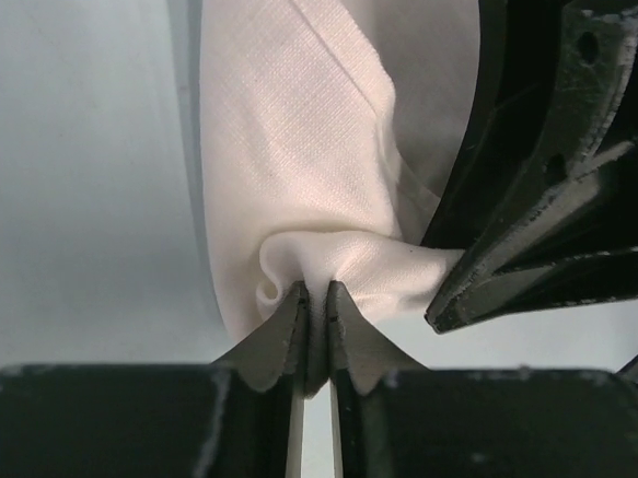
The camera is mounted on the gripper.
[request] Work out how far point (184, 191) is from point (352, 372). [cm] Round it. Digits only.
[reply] 9
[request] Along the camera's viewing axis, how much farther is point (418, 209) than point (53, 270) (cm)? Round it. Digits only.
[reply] 6
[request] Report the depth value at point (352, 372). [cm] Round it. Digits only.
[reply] 7
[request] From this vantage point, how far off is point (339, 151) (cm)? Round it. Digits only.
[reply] 15
